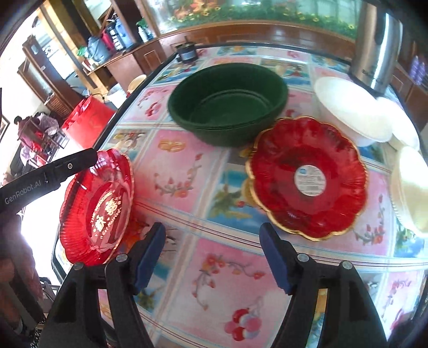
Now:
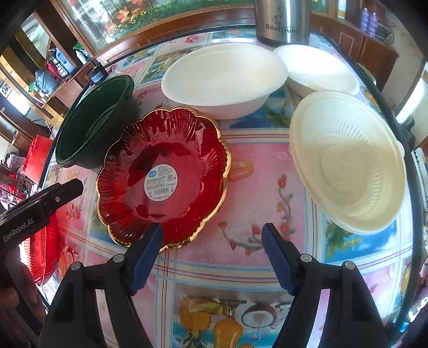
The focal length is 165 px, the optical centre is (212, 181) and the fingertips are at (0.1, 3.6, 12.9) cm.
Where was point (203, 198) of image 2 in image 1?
[349, 203]
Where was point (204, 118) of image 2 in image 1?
[348, 140]
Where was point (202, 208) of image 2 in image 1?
[350, 210]
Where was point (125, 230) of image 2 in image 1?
[285, 218]
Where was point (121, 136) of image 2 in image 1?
[273, 127]
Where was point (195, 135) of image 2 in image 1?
[346, 152]
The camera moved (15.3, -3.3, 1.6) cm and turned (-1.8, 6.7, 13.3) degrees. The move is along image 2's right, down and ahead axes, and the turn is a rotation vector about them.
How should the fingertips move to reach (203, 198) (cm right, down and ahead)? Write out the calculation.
Match in image 1: (349, 203)
Lens distortion: too large to triangulate
Depth ~ 15.1 cm
Right of the camera = (x - centre x) * depth / focal length = (203 - 212) * 15.1 / 165 = -0.8 cm
Down from the camera = (y - centre y) * depth / focal length = (198 - 181) * 15.1 / 165 = 1.6 cm
Offset = (right, down, depth) - fingertips = (-0.8, 1.6, 15.1) - (0.1, 3.6, 12.9) = (-0.9, -2.0, 2.2) cm
Would the fingertips close on that exact spot? no
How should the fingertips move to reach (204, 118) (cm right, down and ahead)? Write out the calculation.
Match in image 1: (348, 140)
Lens distortion: too large to triangulate
Depth ~ 15.8 cm
Right of the camera ~ -0.8 cm
Down from the camera ~ -6.4 cm
Offset = (right, down, depth) - fingertips = (-0.8, -6.4, 15.8) - (0.1, 3.6, 12.9) = (-0.9, -10.0, 2.9) cm
Would the fingertips close on that exact spot? no
